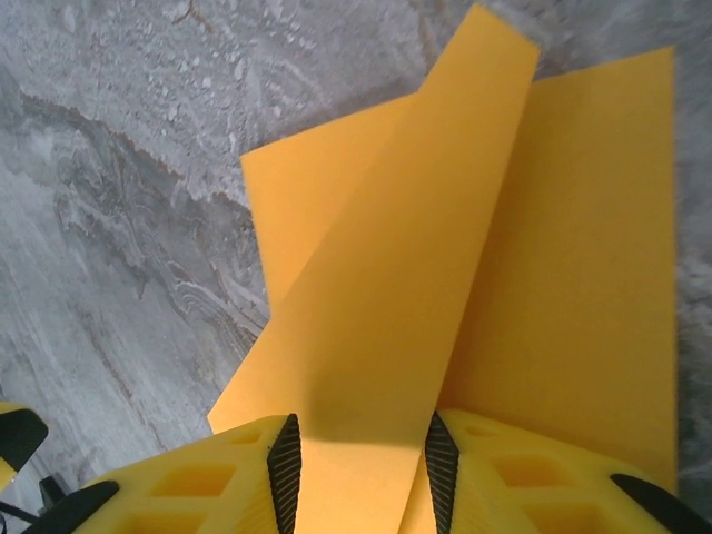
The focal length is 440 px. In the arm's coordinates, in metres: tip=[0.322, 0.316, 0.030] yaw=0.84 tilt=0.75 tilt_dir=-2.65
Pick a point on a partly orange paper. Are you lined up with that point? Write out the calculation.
Partly orange paper: at (352, 350)
Spot straight below the gripper: (362, 432)
Gap right in the picture ~ -0.002 m
Gap up in the picture ~ 0.019 m
Picture right, in the arm's axes = (cos(yaw), sin(yaw)) = (cos(0.84), sin(0.84)) = (0.667, 0.745)
Picture up, in the arm's axes = (-sin(yaw), cos(yaw)) = (-0.745, 0.667)
Move = gap right * picture right + gap up * picture up = -0.002 * (0.667, 0.745) + 0.019 * (-0.745, 0.667) = (-0.015, 0.011) m
Goal = tip + move = (0.322, 0.316) + (-0.015, 0.011) = (0.307, 0.327) m
Distance to move = sqrt((-0.015)**2 + 0.011**2) = 0.019 m
Lined up (within 0.02 m)? 0.019 < 0.02, so yes
